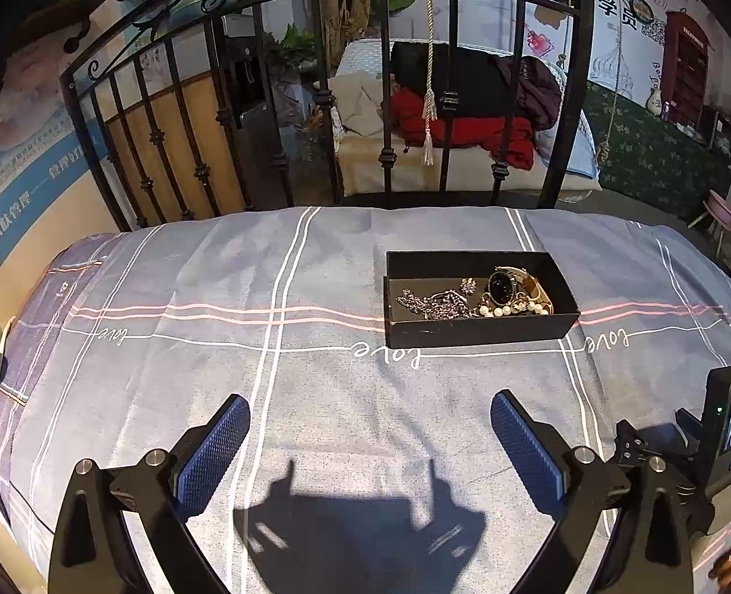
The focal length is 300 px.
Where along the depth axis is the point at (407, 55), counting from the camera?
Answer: 35.9in
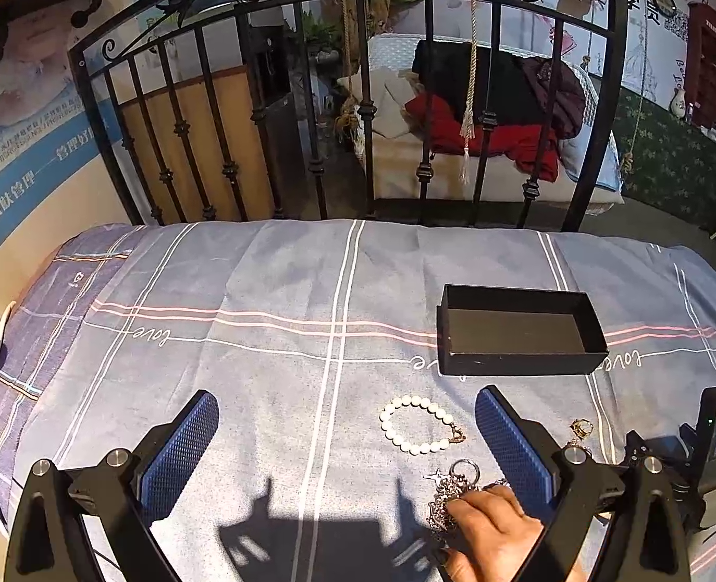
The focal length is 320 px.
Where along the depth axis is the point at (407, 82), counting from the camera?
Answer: 46.4in
